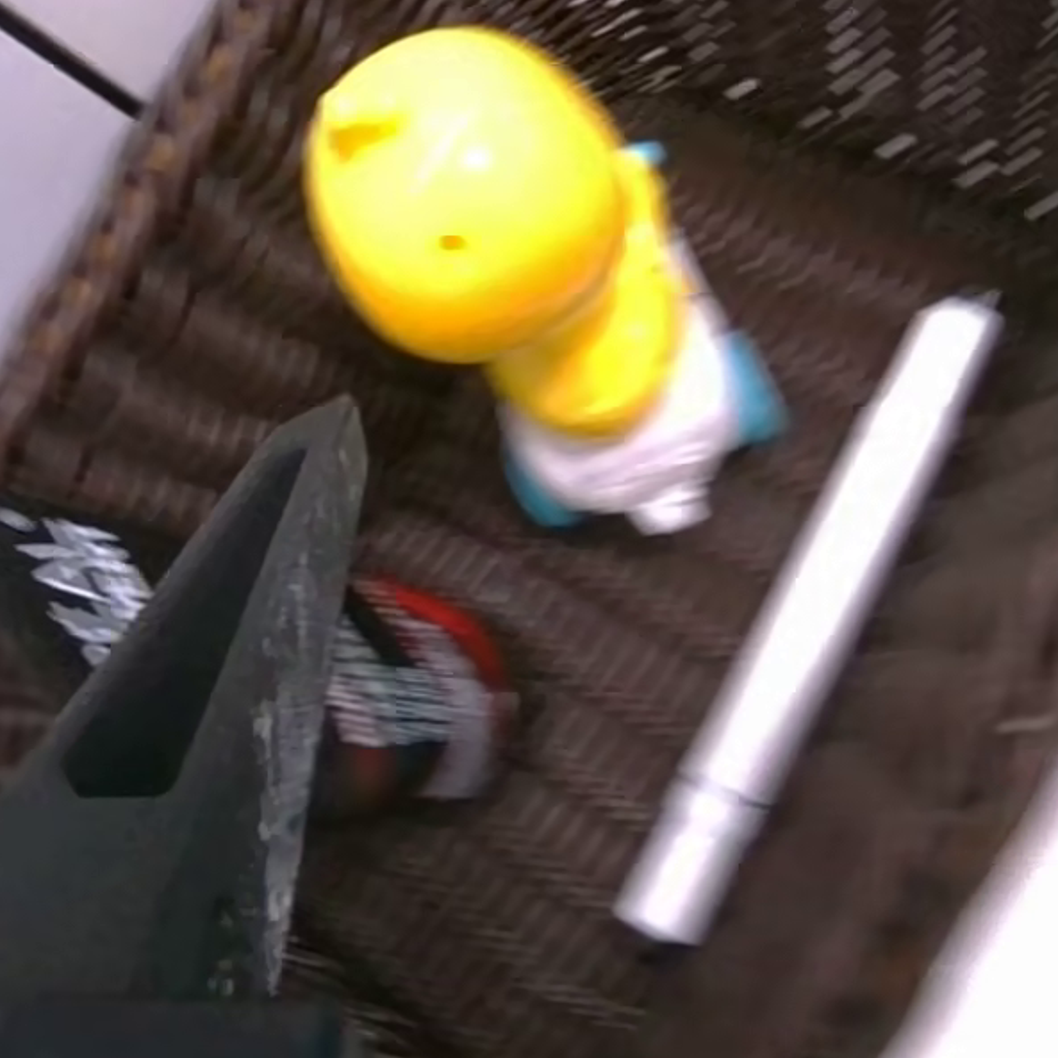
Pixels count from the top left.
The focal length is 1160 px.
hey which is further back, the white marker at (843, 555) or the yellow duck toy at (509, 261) Comparing the yellow duck toy at (509, 261) and the white marker at (843, 555), the more distant object is the white marker.
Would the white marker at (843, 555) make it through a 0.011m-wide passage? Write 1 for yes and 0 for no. 0
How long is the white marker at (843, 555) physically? Judging from the image, the white marker at (843, 555) is about 16.3cm long.
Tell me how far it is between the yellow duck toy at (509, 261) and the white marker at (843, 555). The Euclidean distance from the yellow duck toy at (509, 261) to the white marker at (843, 555) measures 11.9cm.
